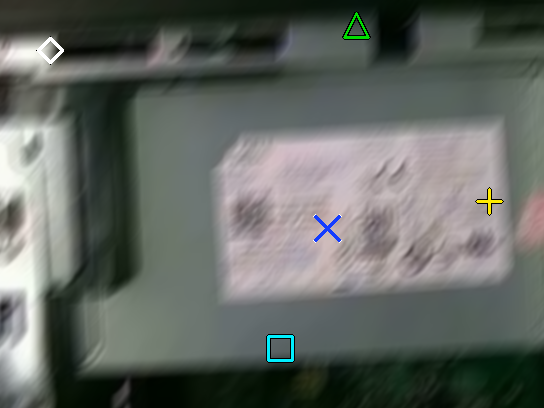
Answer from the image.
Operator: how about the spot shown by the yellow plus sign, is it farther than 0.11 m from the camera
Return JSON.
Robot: {"estimate": true}
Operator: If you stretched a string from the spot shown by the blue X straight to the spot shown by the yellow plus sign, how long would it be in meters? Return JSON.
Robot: {"estimate_m": 0.045}
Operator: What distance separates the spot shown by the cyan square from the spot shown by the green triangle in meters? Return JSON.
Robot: {"estimate_m": 0.089}
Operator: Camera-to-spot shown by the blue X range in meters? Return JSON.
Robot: {"estimate_m": 0.225}
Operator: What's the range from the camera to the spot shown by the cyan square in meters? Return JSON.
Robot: {"estimate_m": 0.228}
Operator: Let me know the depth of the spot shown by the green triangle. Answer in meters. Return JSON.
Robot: {"estimate_m": 0.210}
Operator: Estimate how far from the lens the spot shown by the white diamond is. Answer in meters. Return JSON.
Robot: {"estimate_m": 0.216}
